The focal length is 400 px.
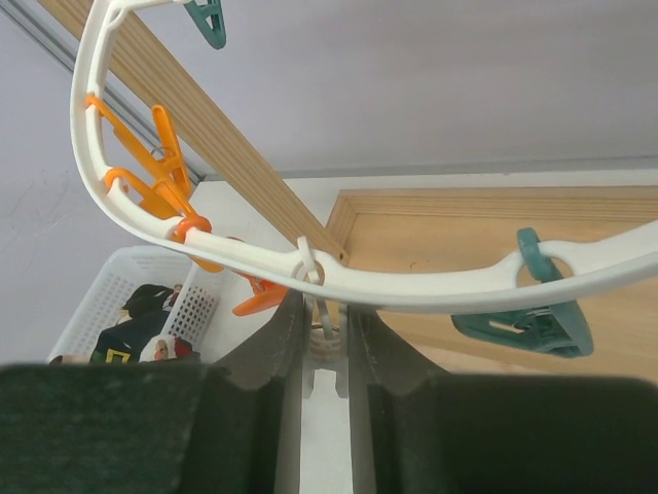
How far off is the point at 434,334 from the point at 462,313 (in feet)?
1.307

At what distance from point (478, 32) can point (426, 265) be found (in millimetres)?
291

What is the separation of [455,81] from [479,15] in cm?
9.0

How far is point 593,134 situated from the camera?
0.505 meters

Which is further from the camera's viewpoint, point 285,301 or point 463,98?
point 463,98

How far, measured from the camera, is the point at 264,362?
8.0 centimetres

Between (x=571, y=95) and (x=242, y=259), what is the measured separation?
0.492m

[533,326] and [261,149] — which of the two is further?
[261,149]

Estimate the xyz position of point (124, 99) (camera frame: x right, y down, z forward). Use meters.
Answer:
(-0.430, -0.319, 0.831)

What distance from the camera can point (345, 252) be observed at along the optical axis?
2.070 ft

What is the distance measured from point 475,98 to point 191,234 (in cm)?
47.8

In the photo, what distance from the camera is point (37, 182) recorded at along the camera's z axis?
743 mm

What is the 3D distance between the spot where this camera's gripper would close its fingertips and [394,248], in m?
0.465

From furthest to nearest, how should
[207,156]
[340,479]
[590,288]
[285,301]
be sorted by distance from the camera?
[340,479] → [207,156] → [285,301] → [590,288]

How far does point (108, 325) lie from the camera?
0.753 meters

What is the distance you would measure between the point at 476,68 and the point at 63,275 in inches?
32.26

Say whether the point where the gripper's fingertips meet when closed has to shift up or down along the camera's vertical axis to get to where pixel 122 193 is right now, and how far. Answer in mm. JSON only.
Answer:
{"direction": "up", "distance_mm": 44}

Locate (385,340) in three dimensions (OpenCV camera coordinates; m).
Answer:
(0.013, 0.021, 0.095)

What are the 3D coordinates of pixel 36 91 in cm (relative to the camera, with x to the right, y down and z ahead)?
(-53.8, -29.4, 72.6)

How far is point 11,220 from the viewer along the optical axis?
28.16 inches

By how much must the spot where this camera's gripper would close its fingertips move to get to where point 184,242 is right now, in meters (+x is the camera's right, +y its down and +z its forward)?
(-0.054, -0.021, 0.003)

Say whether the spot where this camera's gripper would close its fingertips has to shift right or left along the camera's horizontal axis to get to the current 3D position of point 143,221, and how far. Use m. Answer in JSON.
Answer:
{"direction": "left", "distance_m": 0.076}

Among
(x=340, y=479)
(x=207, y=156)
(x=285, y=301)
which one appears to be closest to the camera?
(x=285, y=301)

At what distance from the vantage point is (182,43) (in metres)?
0.624

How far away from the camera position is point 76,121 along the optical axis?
201mm

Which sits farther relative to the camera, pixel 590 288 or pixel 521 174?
pixel 521 174

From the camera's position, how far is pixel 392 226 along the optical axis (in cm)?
62.5
